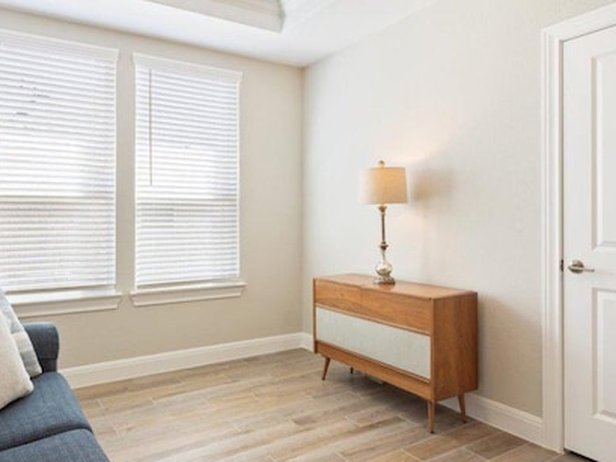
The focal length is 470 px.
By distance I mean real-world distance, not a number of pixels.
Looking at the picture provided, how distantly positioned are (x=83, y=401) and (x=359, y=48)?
3.29m

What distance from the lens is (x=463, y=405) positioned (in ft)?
9.33

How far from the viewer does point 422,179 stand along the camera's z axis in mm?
3268

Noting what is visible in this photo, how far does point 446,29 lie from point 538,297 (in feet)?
5.73

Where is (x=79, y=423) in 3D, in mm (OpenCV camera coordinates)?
(-832, 699, 1679)

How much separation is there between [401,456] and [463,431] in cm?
51

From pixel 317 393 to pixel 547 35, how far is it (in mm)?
2570

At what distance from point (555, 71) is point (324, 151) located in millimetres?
2053

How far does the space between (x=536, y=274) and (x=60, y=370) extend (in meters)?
3.14

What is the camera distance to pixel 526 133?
2.63 metres

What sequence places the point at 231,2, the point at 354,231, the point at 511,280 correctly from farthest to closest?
the point at 354,231, the point at 231,2, the point at 511,280

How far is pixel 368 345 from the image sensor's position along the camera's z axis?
3.12 metres

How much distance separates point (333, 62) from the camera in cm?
408

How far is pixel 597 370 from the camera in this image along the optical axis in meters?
2.38

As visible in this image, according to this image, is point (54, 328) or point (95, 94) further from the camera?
point (95, 94)

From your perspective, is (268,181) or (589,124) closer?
(589,124)

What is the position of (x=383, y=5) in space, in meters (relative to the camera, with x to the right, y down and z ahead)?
(0.50, -1.51, 3.17)

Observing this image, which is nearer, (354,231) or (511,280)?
(511,280)

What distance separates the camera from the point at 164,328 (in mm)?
3732

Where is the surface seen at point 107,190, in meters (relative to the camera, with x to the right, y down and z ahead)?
(-1.51, -0.31, 3.47)

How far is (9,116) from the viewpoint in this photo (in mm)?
3090

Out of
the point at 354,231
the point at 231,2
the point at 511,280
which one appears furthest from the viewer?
the point at 354,231

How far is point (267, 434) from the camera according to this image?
8.76ft
